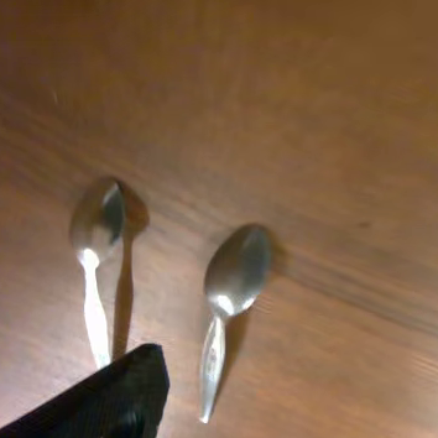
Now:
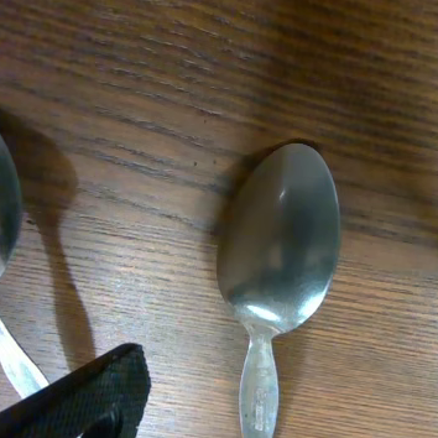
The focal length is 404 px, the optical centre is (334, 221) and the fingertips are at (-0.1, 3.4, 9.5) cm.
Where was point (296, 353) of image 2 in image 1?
[239, 336]
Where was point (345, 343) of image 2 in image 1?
[266, 336]
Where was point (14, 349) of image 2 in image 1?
[96, 301]
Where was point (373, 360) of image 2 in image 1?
[280, 350]
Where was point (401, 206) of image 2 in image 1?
[303, 265]
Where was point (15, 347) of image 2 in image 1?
[98, 300]
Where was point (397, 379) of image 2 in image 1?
[292, 365]
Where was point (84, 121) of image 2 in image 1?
[161, 197]
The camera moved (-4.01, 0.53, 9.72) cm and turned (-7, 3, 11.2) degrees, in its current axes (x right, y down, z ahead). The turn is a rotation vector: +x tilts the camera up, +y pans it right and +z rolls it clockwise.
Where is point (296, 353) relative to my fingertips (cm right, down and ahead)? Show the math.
In image 1: (239, 336)
Lens distortion: small
Without the rotation = (239, 336) rotated by (7, -3, -11.2) degrees = (239, 303)
Disparity in x = 239 − 296 = -57 px
Pixels from centre = 239 − 334 = -95 px
Depth = (focal length × move right − pixels from centre × move ahead) / disparity = (404 × (-4.01) − (-95) × 9.72) / (-57) = (-1620.04 − (-923.4)) / (-57) = -696.64 / (-57) = 12.2 cm
Right of the camera = (x − centre x) × depth / focal length = (296 − 334) × 12.2 / 404 = -1.1 cm
Down from the camera = (y − centre y) × depth / focal length = (353 − 221) × 12.2 / 404 = 4.0 cm
Offset = (right, down, depth) − fingertips = (-1.1, 4.0, 12.2) − (-0.1, 3.4, 9.5) = (-1.0, 0.6, 2.7) cm
Would closing now pinch that exact spot? no
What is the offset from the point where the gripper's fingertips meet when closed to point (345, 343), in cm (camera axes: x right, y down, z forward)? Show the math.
In image 1: (266, 336)
Lens distortion: small
Without the rotation = (266, 336) rotated by (7, -3, -11.2) degrees = (265, 298)
Disparity in x = 265 − 345 = -80 px
Pixels from centre = 265 − 334 = -69 px
Depth = (focal length × move right − pixels from centre × move ahead) / disparity = (404 × (-4.01) − (-69) × 9.72) / (-80) = (-1620.04 − (-670.68)) / (-80) = -949.36 / (-80) = 11.9 cm
Right of the camera = (x − centre x) × depth / focal length = (345 − 334) × 11.9 / 404 = 0.3 cm
Down from the camera = (y − centre y) × depth / focal length = (343 − 221) × 11.9 / 404 = 3.6 cm
Offset = (right, down, depth) − fingertips = (0.3, 3.6, 11.9) − (-0.1, 3.4, 9.5) = (0.4, 0.2, 2.4) cm
Would closing now pinch that exact spot? no
